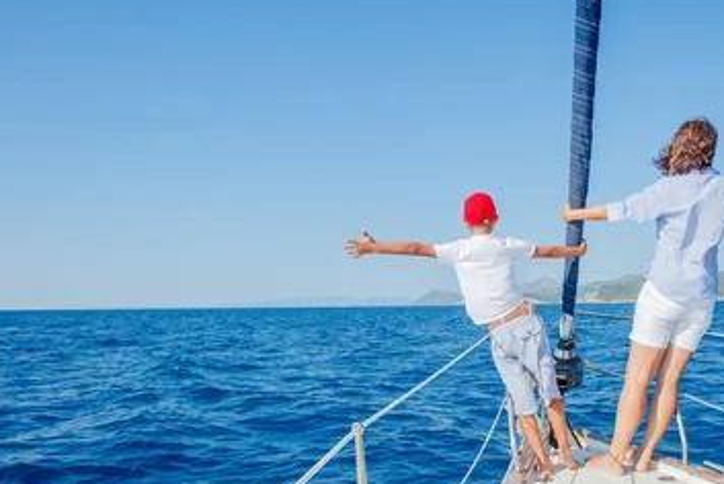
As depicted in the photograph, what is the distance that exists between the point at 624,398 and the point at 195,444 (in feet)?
23.0

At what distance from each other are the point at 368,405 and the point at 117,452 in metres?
4.27

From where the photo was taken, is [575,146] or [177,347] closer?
[575,146]

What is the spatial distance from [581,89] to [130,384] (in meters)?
14.3

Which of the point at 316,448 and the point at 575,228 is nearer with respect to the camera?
the point at 575,228

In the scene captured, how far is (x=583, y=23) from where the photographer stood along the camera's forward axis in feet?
10.5

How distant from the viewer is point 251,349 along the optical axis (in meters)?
25.0

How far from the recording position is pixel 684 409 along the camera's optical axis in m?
9.11

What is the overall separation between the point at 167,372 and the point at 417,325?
2930 cm

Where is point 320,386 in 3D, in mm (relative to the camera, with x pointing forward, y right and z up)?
(13463, -901, -3441)

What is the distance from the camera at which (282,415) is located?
10.3m

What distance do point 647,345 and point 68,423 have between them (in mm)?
10243

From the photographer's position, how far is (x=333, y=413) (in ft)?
33.5

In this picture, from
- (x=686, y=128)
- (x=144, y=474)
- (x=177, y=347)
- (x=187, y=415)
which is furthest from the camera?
(x=177, y=347)

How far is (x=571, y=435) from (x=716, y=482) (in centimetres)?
126

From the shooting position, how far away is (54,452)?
8.45m

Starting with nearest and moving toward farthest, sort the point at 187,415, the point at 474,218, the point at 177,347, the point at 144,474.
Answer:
the point at 474,218
the point at 144,474
the point at 187,415
the point at 177,347

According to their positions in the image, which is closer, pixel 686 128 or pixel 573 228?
pixel 686 128

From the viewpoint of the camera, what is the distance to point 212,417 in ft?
34.2

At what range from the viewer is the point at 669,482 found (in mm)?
3205

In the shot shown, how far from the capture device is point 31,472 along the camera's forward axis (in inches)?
295

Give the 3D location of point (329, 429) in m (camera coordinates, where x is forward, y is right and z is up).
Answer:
(9.00, -0.48, -2.99)

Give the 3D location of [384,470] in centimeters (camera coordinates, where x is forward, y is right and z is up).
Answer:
(687, 30, -283)
